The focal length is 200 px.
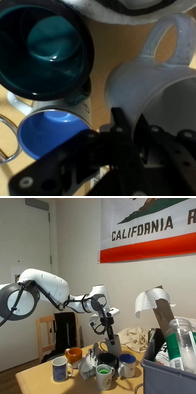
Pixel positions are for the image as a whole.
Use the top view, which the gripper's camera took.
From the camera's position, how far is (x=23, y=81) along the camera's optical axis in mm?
196

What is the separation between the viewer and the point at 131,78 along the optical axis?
0.556 feet

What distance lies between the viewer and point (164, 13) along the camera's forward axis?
201mm

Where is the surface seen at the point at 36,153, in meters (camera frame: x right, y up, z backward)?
(-0.081, -0.073, -0.257)

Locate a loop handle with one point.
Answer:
(187, 42)

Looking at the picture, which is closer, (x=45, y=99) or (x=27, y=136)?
(x=45, y=99)

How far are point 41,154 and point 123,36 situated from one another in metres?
0.193

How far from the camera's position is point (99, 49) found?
10.96 inches

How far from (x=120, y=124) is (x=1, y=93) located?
0.233 metres

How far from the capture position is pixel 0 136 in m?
0.346

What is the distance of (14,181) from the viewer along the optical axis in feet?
0.269

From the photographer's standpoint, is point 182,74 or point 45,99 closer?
point 182,74

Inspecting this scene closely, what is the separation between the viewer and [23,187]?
0.261 ft

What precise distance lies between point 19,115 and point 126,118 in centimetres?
22.8

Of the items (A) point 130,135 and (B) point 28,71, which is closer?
(A) point 130,135

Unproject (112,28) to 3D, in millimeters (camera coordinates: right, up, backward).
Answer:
(19, 91, -265)

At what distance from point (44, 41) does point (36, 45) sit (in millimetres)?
11

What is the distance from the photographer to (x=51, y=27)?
235 mm
